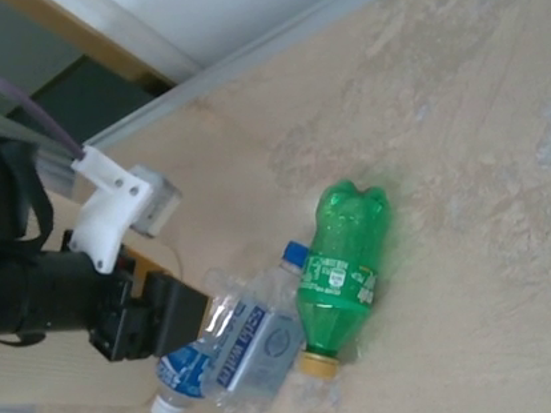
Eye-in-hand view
If the white cap near [164, 412] were mistakenly moved to exactly where the yellow cap near [314, 365] is, would it shift to the left or right? Right
A curtain drawn sideways across the camera's view hides the yellow cap near [314, 365] sooner than the white cap near [164, 412]. Was it drawn from the right or left? Right
